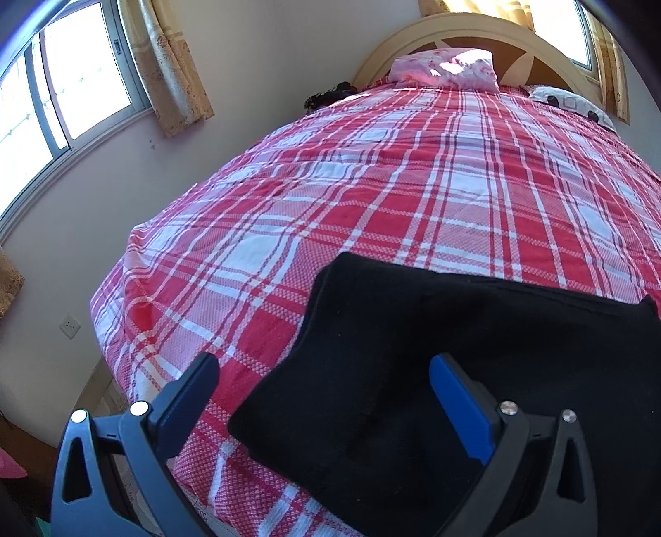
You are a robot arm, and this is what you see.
[request] I'm checking: the surface at <403, 420> further than 0.06 m from the camera?
[reply] Yes
[request] The surface at <332, 354> and the surface at <403, 420>: distance? A rough figure will do.
[reply] Roughly 0.05 m
[request] What's the camera depth reading for the surface at <410, 298>? A rough figure will do.
[reply] Roughly 0.12 m
[request] quick check: the surface at <246, 91> or the surface at <248, 390> closer to cam?
[reply] The surface at <248, 390>
[request] Find the distance between the surface at <332, 354> and the camera. A rough figure will do.
[reply] Roughly 0.12 m
